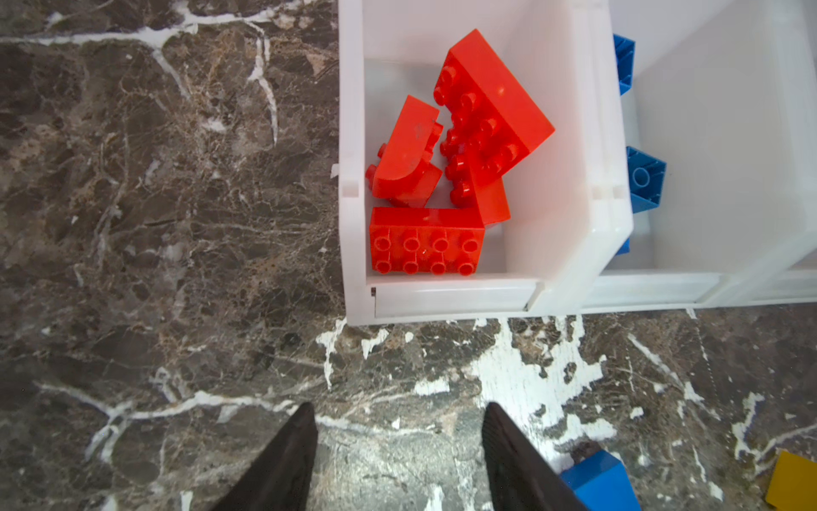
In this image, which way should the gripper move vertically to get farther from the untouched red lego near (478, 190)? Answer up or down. Down.
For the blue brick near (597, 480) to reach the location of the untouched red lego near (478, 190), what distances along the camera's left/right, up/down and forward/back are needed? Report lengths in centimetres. 8.0 cm to the left, 17.0 cm up, 1.1 cm back.
